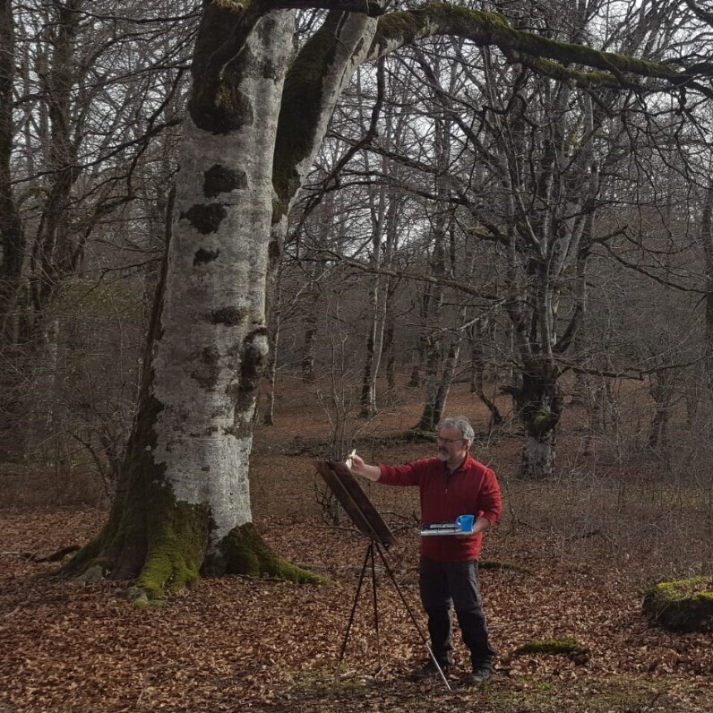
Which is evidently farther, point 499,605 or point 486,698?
point 499,605

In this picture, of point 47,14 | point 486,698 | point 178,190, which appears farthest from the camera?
point 47,14

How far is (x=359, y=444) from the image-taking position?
17000 millimetres

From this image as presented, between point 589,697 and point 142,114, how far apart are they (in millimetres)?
12205

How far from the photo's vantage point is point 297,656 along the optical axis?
588cm

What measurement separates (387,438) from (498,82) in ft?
31.6

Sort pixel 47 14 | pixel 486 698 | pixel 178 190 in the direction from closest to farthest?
pixel 486 698 < pixel 178 190 < pixel 47 14

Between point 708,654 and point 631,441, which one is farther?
point 631,441

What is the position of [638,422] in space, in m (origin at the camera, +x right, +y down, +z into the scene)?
(4.78, 1.12, 14.81)

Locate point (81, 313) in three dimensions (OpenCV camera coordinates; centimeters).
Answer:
(-473, -75, 1503)

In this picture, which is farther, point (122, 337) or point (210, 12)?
point (122, 337)

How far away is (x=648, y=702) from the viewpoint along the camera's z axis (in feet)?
15.7

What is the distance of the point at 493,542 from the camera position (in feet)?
39.2

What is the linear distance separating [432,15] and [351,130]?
10.2m

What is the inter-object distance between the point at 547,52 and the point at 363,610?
6898mm

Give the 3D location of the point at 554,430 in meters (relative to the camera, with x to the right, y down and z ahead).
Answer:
(3.99, 1.49, 17.56)

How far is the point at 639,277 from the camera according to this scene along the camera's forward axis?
22.2m

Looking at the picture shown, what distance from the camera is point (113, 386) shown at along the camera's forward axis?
47.4 ft

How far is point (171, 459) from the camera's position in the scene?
736 centimetres

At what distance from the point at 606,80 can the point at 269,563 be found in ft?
27.1

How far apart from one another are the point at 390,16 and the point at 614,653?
680 cm

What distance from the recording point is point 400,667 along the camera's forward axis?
564 centimetres

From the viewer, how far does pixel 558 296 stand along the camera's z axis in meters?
17.2
